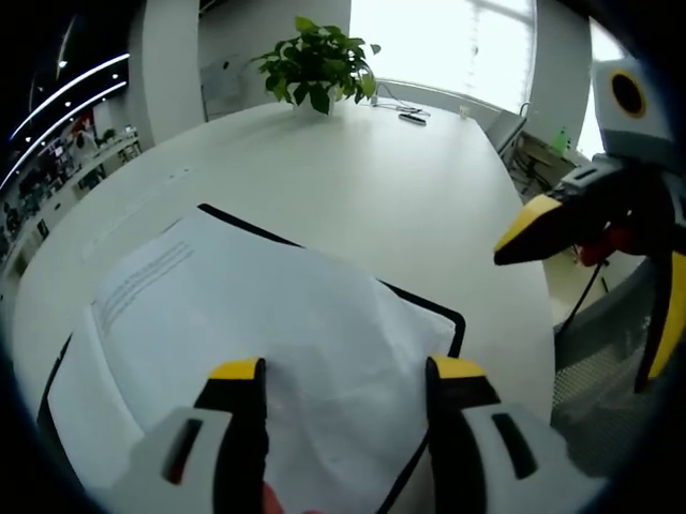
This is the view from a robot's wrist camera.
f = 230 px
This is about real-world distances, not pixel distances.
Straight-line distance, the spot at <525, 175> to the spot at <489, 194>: 1937 mm.
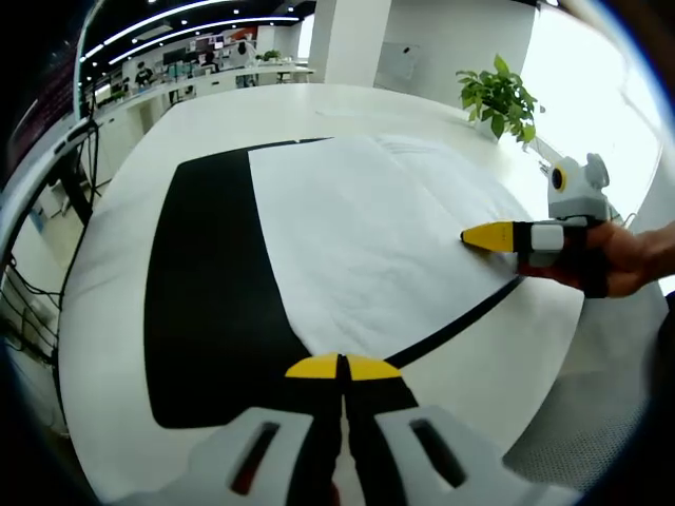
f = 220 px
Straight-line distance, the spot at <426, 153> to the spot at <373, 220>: 216 mm.
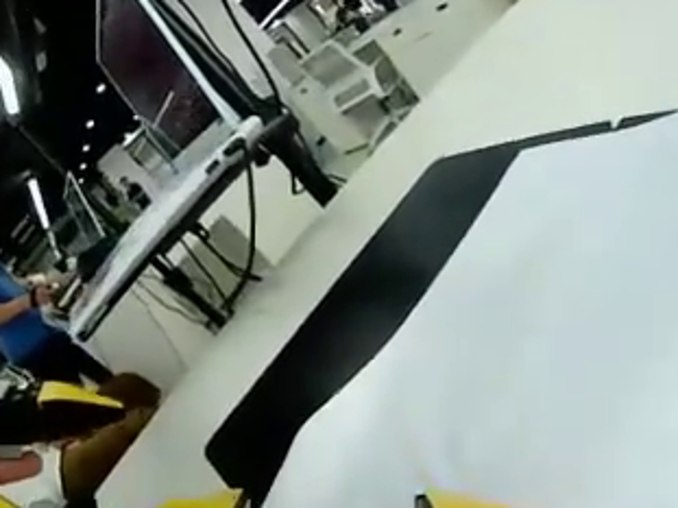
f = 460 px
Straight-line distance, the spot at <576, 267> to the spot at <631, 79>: 212 mm.
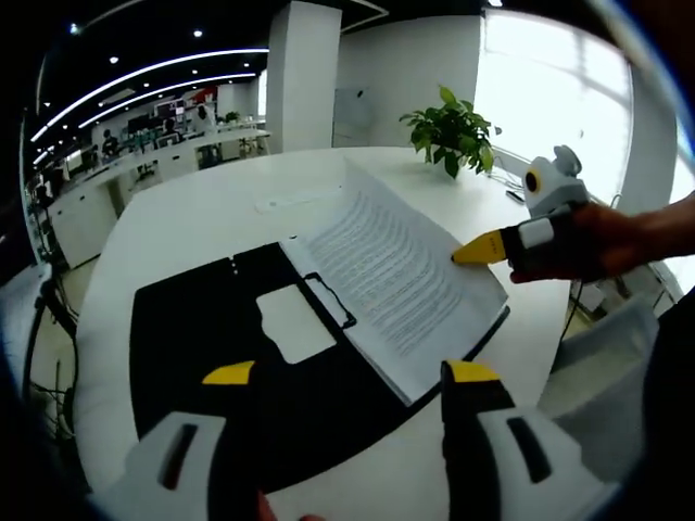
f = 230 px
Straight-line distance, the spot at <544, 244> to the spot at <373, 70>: 3489 mm.
